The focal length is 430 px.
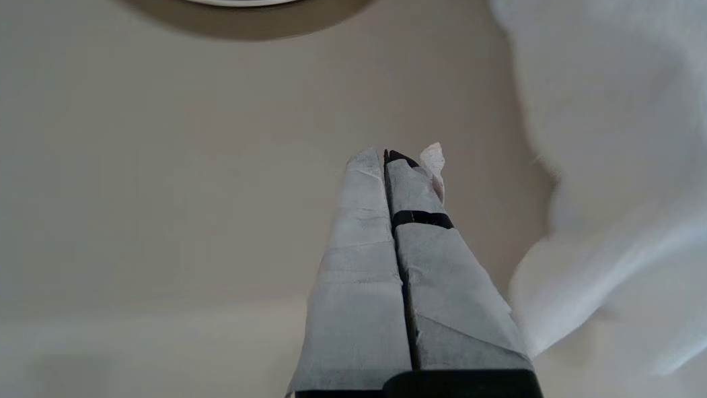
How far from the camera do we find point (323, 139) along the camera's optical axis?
1.067ft

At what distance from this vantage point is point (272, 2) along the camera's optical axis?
14.06 inches

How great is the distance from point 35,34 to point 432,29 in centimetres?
31.9

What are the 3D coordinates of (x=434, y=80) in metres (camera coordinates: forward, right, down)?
(0.354, 0.066, -0.098)

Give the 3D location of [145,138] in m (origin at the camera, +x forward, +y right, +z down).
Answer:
(0.310, -0.151, -0.044)

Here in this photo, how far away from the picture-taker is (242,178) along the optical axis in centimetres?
30.7

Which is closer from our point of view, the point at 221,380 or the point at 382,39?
the point at 221,380

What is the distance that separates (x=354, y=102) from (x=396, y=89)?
0.037 m

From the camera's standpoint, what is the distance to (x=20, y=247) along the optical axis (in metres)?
0.274

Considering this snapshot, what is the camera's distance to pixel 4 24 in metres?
0.324

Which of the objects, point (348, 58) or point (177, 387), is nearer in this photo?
point (177, 387)

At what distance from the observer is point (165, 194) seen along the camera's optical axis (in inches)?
11.69

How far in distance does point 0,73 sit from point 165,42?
120 millimetres

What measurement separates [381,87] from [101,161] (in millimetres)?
215

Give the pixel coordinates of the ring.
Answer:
[251, 23]

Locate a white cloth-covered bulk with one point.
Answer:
(641,107)

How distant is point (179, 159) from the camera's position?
0.308 metres

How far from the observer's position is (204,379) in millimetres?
255
